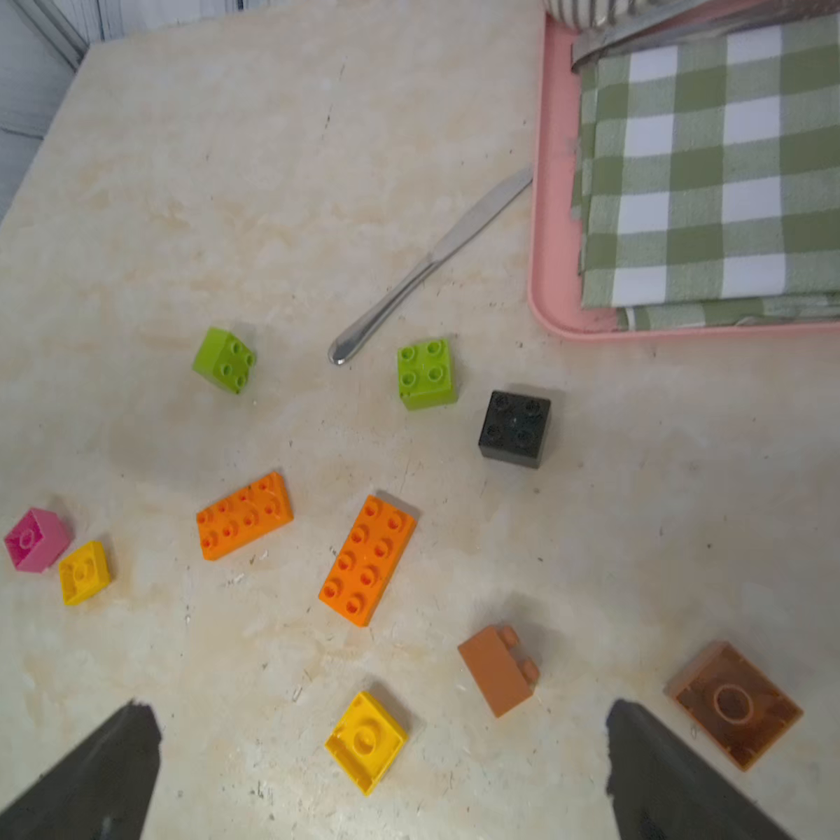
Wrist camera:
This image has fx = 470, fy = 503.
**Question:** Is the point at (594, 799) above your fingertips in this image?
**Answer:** No.

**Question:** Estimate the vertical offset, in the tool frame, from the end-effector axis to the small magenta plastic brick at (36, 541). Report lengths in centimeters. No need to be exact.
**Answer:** 12 cm down.

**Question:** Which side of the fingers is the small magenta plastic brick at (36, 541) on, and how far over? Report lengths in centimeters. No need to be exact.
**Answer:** 25 cm left.

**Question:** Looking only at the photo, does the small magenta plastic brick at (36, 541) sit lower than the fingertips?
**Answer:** No.

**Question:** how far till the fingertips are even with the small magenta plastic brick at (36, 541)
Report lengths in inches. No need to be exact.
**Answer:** 8 in.

